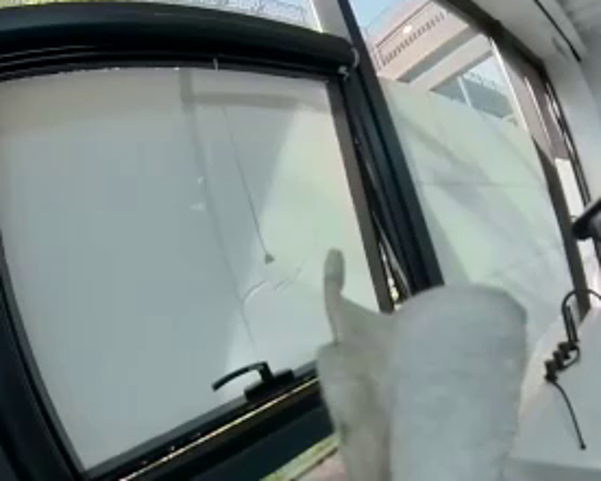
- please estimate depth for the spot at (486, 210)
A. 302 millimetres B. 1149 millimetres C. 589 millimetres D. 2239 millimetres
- B. 1149 millimetres
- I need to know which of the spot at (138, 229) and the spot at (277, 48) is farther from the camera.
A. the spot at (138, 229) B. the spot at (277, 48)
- B. the spot at (277, 48)
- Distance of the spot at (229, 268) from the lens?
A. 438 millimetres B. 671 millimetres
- B. 671 millimetres
